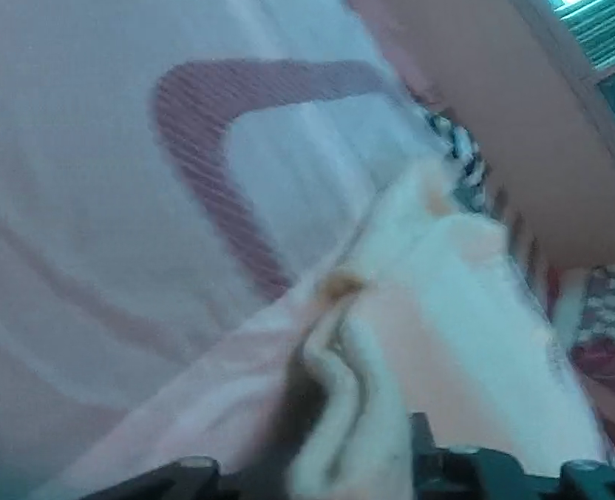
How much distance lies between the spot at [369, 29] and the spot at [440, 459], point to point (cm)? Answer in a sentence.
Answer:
distance from the spot at [369, 29] to the spot at [440, 459] is roughly 144.8 centimetres
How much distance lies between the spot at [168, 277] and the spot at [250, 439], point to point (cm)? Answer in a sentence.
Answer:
distance from the spot at [168, 277] to the spot at [250, 439] is roughly 4.3 centimetres
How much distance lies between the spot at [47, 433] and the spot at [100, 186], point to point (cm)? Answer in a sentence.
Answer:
distance from the spot at [47, 433] to the spot at [100, 186] is roughly 6.1 centimetres
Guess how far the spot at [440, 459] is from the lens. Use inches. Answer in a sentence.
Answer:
The distance between the lens and the spot at [440, 459] is 4.1 inches.
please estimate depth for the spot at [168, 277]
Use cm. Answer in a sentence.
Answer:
The range from the camera to the spot at [168, 277] is 13.1 centimetres.
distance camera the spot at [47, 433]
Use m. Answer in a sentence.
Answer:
From where the picture was taken, the spot at [47, 433] is about 0.088 metres away.
